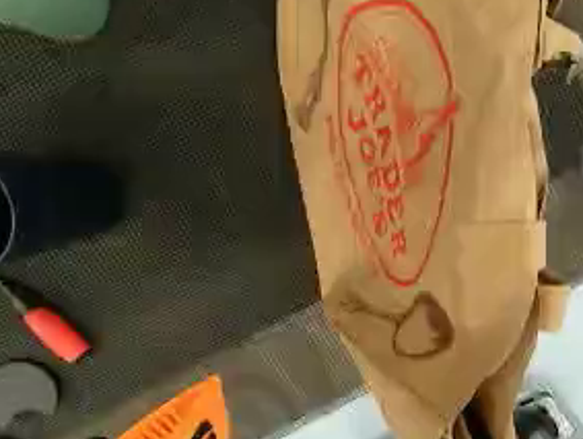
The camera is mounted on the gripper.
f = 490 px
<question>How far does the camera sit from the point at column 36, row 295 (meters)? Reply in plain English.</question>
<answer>The point at column 36, row 295 sits 0.579 meters from the camera.</answer>
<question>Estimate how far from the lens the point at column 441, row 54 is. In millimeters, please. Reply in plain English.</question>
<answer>The point at column 441, row 54 sits 256 millimeters from the camera.</answer>
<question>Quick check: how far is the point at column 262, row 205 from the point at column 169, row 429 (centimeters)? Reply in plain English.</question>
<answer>The Euclidean distance from the point at column 262, row 205 to the point at column 169, row 429 measures 38.8 centimeters.</answer>
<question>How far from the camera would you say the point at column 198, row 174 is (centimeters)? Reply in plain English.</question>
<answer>The camera sees the point at column 198, row 174 at a depth of 54.0 centimeters.</answer>
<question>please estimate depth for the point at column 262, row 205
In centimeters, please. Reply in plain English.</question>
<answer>The distance from the camera to the point at column 262, row 205 is 53.3 centimeters.</answer>
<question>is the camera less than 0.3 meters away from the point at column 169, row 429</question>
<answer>yes</answer>
